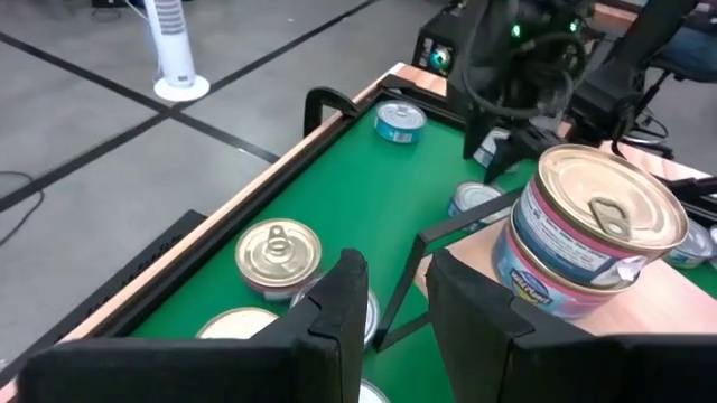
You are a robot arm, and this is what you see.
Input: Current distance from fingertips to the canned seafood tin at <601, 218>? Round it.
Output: 15cm
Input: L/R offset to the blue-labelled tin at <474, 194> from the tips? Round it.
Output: 15cm right
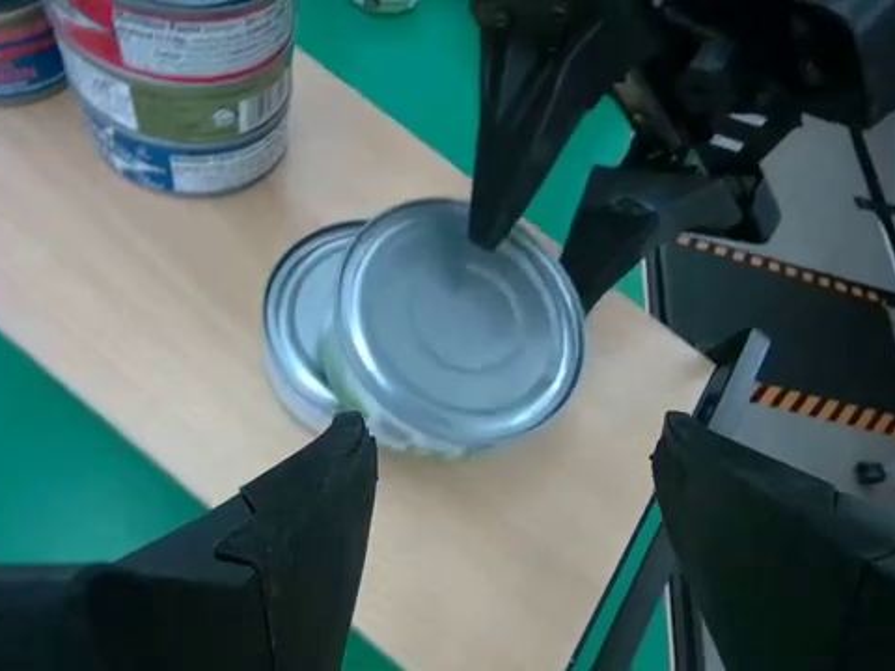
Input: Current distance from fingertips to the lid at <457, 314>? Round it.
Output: 9cm
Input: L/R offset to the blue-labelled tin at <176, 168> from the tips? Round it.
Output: 12cm left
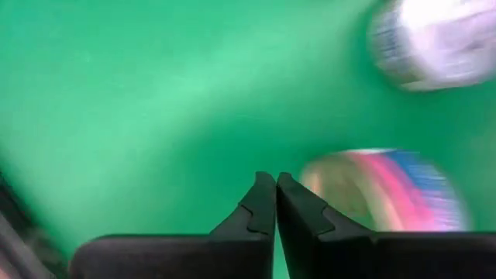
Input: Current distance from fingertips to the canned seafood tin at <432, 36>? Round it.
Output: 15cm
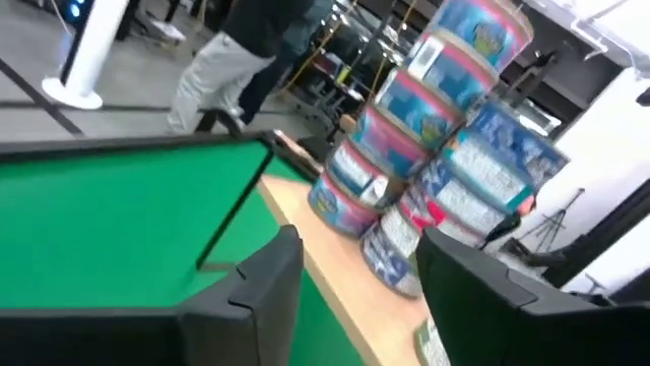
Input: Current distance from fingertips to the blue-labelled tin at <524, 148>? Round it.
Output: 21cm
